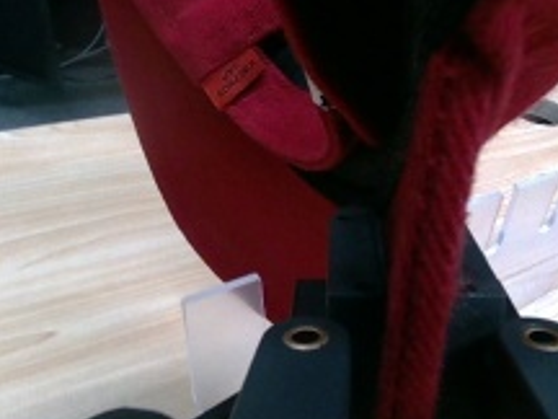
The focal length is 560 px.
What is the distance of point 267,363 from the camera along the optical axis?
0.07 metres

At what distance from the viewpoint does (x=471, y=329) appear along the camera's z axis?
78 mm

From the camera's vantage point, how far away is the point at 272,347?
7.2 cm

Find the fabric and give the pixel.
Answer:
(200, 166)

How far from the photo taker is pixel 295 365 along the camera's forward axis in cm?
6.8

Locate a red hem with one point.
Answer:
(427, 298)

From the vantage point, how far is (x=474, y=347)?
0.08 m
